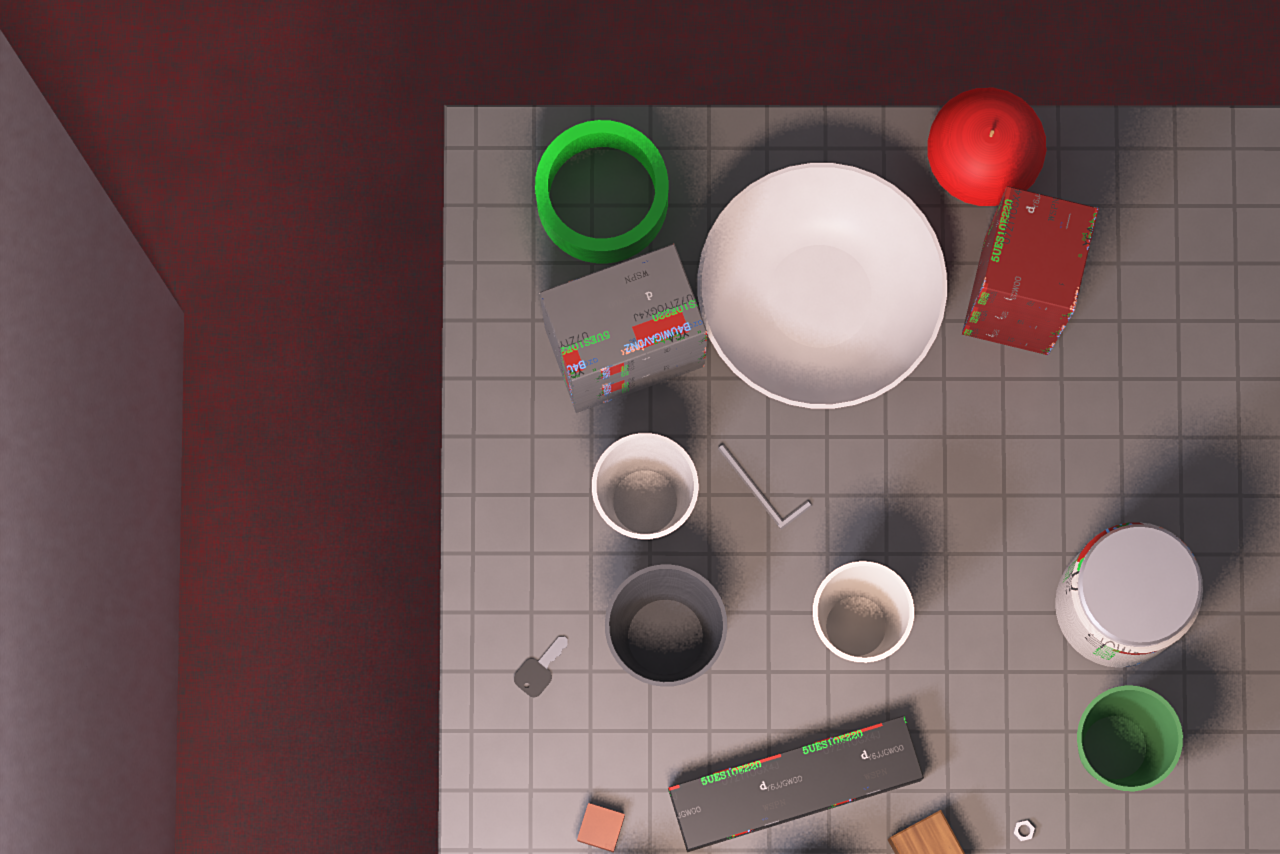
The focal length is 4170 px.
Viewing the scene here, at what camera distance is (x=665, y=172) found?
115.13 inches

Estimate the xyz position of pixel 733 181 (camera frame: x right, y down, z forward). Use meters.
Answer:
(0.067, -0.175, 2.972)

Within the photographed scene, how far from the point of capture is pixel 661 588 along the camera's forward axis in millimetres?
2894

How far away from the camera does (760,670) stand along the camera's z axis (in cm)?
292.2

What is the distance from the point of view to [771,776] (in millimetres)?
2873

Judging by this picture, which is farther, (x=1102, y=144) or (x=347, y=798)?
(x=347, y=798)

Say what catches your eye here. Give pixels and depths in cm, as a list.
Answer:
- cup (666, 625): 292.3 cm

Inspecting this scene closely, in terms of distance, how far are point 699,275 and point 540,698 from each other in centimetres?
31.7

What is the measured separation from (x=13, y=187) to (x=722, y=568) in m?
0.560

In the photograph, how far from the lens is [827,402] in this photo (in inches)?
114.37

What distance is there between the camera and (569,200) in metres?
2.970

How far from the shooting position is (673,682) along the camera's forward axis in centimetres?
283.2

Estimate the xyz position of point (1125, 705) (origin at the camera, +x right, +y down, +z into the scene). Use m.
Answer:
(0.335, 0.192, 2.874)

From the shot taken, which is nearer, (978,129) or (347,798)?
(978,129)

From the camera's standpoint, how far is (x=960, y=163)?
290.4 cm

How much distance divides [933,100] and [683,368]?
1080 millimetres

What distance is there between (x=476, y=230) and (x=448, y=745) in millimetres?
367

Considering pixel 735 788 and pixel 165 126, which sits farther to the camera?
pixel 165 126
